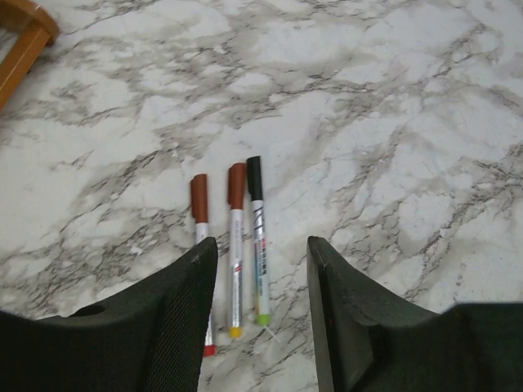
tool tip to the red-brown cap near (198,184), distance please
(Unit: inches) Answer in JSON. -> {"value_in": 6.2}
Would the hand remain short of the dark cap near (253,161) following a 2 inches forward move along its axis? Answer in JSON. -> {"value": true}
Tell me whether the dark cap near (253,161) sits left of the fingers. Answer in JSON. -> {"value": true}
